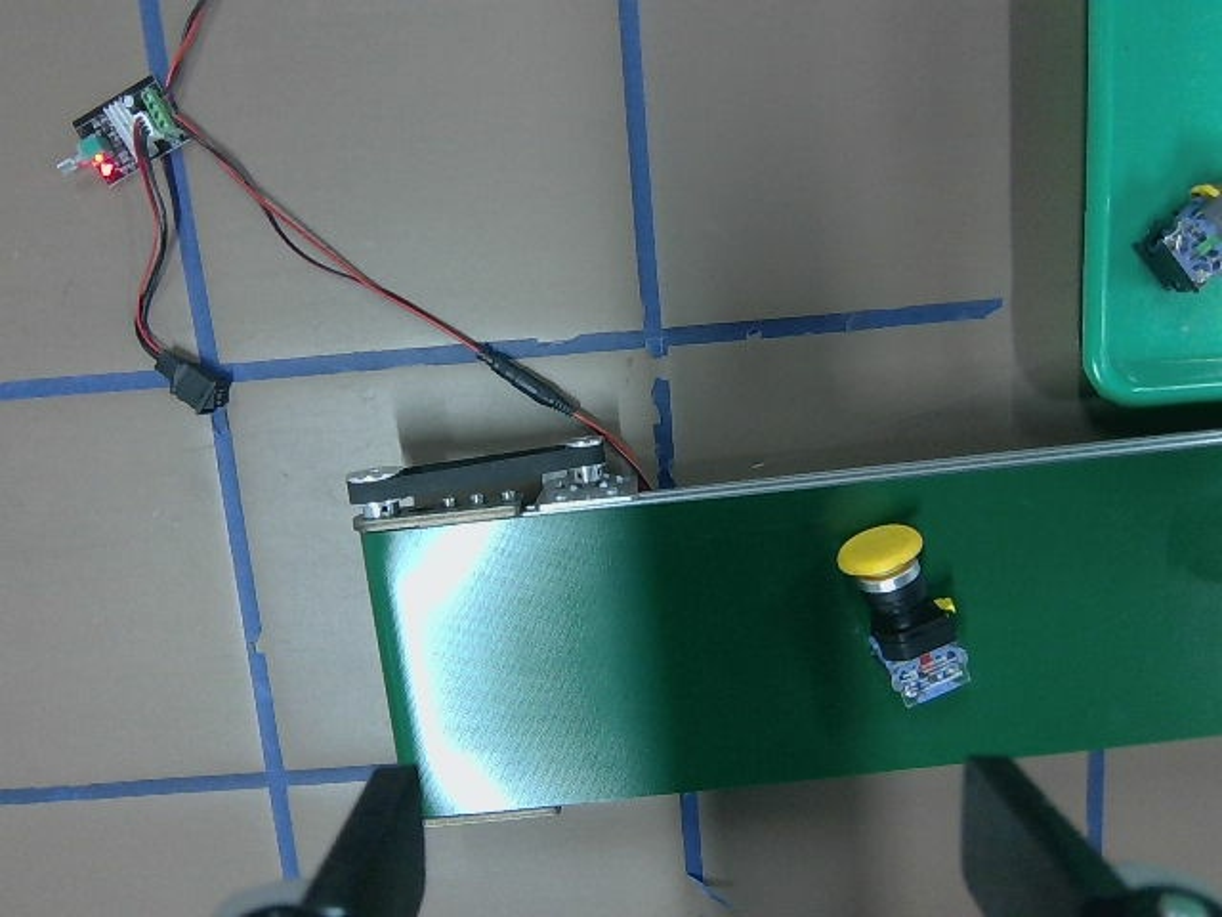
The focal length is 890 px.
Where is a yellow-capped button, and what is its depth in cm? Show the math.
Position in the image: (875, 553)
Endpoints: (841, 551), (919, 551)
Apparent span = 919 − 841 = 78 px
Actual span ≈ 3.5 cm
Depth = focal length × actual span / apparent span = 890 × 3.5 / 78 = 39.9 cm
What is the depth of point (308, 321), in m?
0.472
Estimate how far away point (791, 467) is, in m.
0.485
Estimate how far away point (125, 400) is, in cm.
48.0
